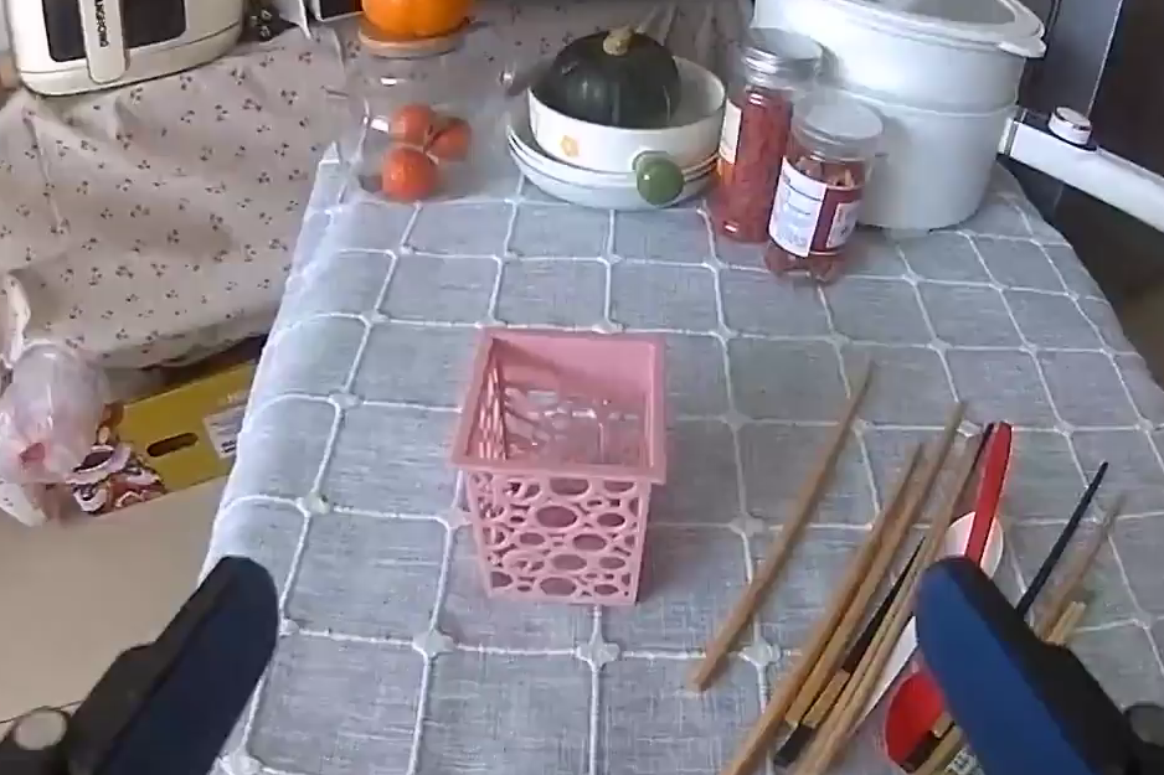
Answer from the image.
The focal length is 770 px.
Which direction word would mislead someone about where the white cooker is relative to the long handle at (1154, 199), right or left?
Right
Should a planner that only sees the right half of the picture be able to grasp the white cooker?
Yes
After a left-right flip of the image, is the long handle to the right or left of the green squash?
Left
